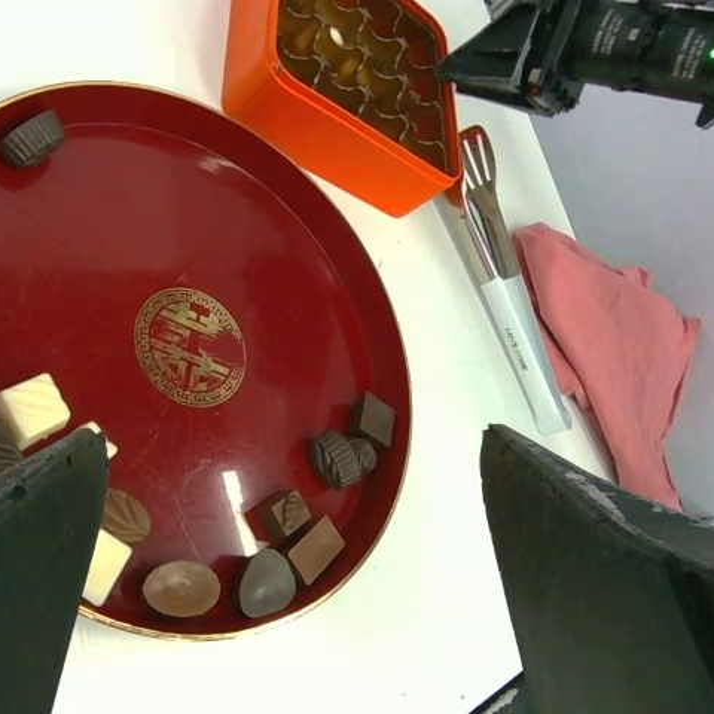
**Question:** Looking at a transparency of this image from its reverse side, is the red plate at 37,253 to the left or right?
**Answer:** right

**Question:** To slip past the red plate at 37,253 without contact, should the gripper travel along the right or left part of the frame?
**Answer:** right

